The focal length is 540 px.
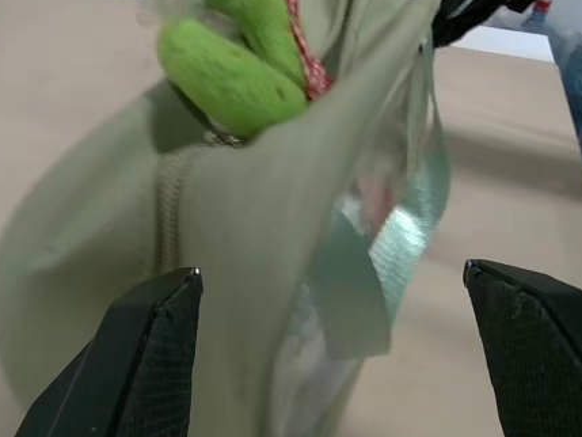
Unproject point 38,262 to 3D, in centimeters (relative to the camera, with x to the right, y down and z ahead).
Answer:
(-6.3, 1.1, 13.3)

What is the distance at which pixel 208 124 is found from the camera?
0.528 ft

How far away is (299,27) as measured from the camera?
19.3 centimetres

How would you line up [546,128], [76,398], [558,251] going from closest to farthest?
[76,398] → [558,251] → [546,128]

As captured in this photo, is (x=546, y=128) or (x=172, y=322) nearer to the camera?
(x=172, y=322)

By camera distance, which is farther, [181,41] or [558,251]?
[558,251]

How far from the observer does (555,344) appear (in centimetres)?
7.0

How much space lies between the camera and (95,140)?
0.140m

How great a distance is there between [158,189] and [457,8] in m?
0.215

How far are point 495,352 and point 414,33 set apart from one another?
16.2 centimetres

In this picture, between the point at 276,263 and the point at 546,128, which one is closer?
the point at 276,263

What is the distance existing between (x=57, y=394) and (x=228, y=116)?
0.105 m

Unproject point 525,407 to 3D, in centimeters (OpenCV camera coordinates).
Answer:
(3.5, 2.8, 7.8)

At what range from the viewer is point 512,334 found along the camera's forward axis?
8.3 cm

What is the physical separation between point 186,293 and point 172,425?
0.080 ft

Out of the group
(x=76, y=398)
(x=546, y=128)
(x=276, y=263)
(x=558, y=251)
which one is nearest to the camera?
(x=76, y=398)

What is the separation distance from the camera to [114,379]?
0.064 metres

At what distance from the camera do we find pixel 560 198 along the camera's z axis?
16.12 inches

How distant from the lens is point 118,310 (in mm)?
77

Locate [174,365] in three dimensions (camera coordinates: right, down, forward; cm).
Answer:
(-1.7, 2.2, 7.9)

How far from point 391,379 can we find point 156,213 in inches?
6.90

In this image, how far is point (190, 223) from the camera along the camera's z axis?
13.0cm

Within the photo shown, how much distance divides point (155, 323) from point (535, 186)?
1.335ft
